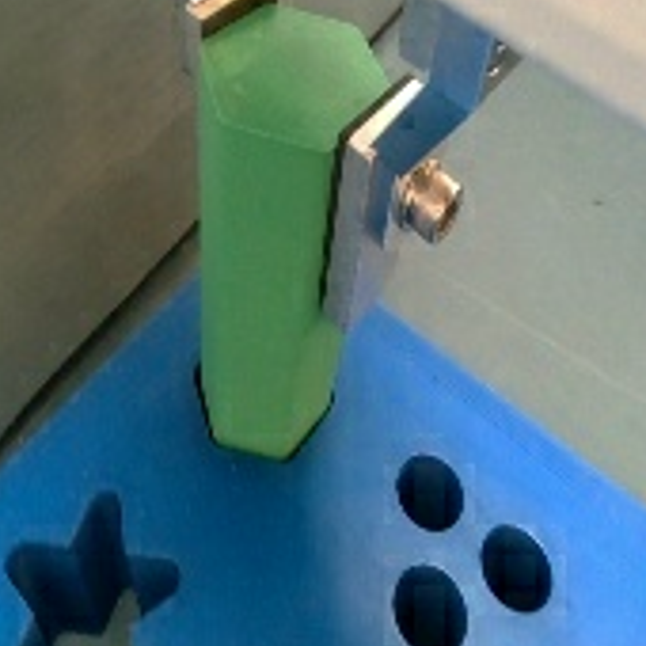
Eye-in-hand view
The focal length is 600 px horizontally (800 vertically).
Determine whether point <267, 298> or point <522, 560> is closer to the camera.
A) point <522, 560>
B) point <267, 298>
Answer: B) point <267, 298>
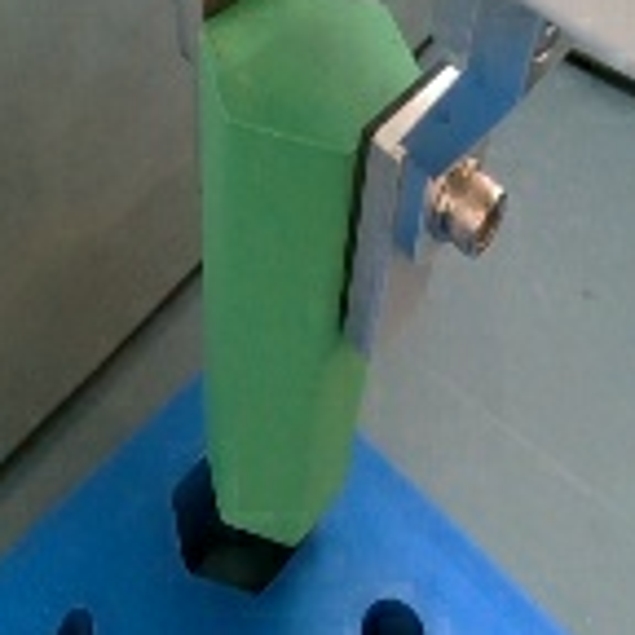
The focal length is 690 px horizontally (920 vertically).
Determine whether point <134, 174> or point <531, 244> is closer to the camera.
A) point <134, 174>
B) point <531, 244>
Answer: A) point <134, 174>
